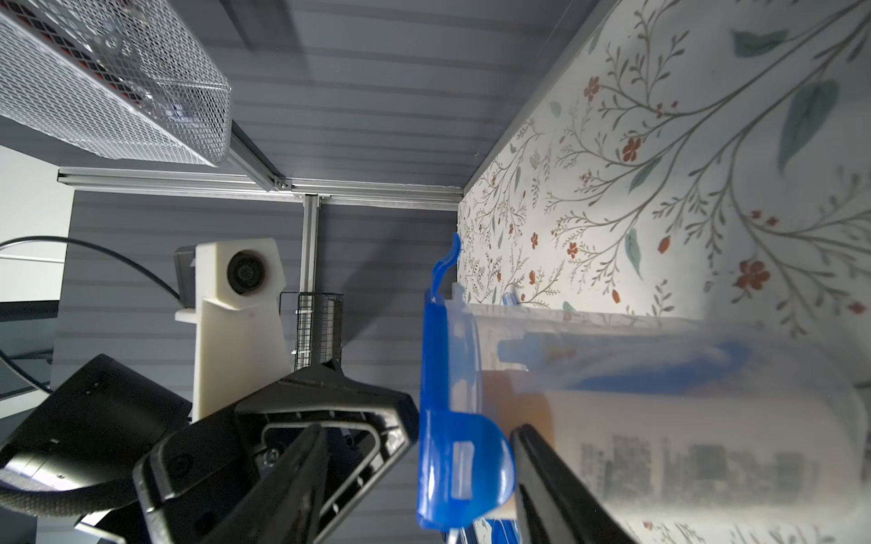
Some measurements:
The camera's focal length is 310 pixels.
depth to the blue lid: 86 millimeters
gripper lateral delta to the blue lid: right 12 millimeters
